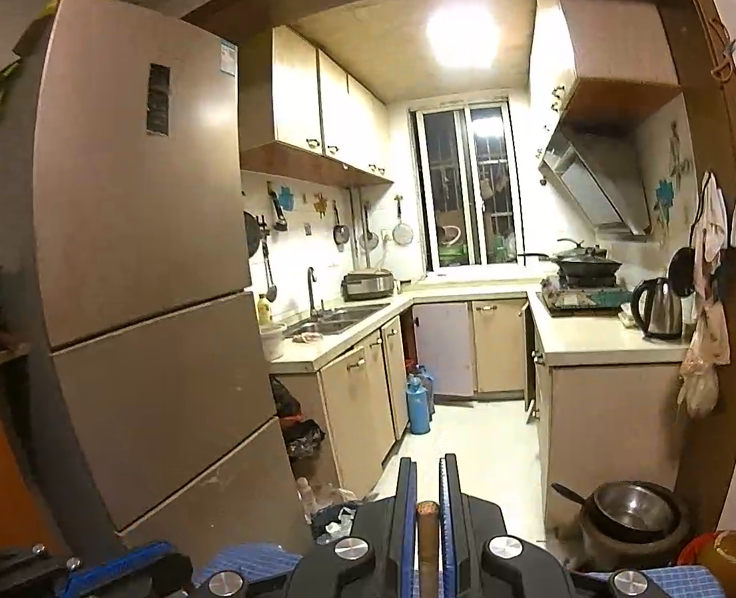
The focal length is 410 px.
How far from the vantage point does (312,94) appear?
188.4 cm

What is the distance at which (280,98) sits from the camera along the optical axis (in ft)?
5.288

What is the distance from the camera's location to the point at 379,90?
2.786m

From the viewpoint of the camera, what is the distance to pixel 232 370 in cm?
93.7

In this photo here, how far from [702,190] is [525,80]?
2.191 meters

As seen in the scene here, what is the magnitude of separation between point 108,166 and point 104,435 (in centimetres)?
48.5

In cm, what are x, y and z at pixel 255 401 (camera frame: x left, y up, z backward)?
(29.3, -25.3, -100.0)

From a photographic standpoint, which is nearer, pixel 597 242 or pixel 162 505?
pixel 162 505

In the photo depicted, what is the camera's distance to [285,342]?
1837 millimetres

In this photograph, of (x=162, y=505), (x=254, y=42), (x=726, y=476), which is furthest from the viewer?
(x=254, y=42)

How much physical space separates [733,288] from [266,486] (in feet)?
4.490

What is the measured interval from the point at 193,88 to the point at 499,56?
211.3 centimetres

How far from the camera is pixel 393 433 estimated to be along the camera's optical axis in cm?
219.8

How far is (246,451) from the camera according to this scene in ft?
3.063

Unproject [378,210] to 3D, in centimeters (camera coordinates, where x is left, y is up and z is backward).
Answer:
(-7.3, 70.6, -320.9)

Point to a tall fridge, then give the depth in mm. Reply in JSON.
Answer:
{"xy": [147, 280], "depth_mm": 730}

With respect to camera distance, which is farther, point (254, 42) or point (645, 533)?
point (254, 42)

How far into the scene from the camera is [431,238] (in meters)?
3.274
